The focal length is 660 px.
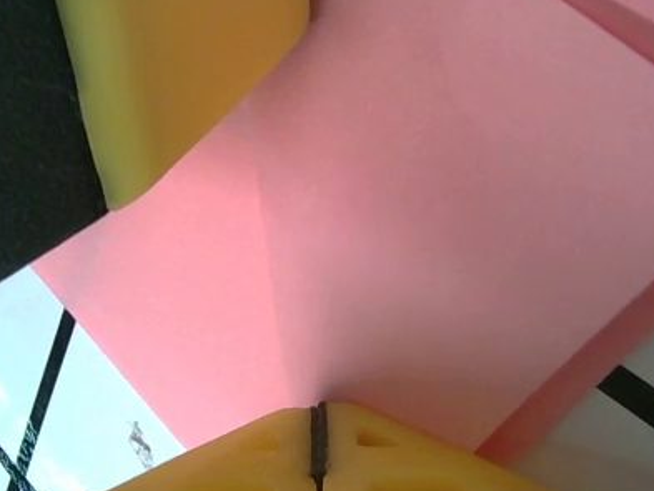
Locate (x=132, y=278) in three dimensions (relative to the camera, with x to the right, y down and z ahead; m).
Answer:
(-0.034, 0.006, 0.115)

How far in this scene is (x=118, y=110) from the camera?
2.37 inches

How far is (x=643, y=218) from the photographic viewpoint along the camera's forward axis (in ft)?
0.232

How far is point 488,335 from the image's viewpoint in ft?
0.270

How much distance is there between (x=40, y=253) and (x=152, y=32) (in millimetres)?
24

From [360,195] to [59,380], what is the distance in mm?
80

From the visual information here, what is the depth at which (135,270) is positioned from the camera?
114 mm

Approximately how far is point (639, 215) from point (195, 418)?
0.251ft

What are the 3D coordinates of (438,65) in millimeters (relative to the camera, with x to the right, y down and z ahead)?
(14, -22, 79)

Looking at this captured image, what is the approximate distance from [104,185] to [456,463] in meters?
0.048

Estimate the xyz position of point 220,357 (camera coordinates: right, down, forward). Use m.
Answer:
(-0.017, 0.018, 0.107)

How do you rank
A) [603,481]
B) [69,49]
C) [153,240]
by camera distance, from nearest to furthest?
1. [69,49]
2. [603,481]
3. [153,240]

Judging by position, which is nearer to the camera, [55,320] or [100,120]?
[100,120]

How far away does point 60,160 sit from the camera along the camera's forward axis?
2.35 inches

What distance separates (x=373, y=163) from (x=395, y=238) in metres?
0.010

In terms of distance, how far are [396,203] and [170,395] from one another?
56 mm

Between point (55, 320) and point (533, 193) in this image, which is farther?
point (55, 320)

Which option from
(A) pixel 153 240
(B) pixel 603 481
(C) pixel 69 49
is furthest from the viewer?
(A) pixel 153 240

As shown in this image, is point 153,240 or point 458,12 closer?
point 458,12

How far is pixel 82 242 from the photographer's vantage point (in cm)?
12.0

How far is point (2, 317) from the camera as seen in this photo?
5.44 inches

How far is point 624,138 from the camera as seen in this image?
0.070 meters

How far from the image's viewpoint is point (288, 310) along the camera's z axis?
0.098m
